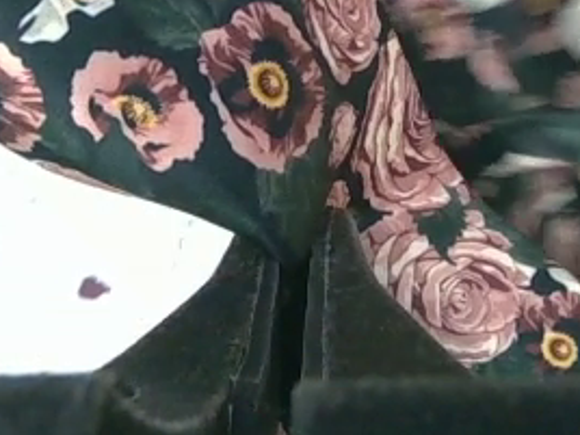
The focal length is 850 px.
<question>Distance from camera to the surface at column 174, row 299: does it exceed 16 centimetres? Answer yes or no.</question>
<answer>yes</answer>
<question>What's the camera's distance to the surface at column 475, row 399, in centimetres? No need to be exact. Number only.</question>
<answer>3</answer>
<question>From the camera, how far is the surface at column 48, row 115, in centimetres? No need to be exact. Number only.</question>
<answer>11</answer>
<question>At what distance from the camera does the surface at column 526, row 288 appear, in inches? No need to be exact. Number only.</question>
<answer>7</answer>
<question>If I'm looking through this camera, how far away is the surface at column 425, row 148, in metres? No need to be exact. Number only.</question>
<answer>0.17</answer>
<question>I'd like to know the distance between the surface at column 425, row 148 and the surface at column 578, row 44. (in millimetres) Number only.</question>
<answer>61</answer>
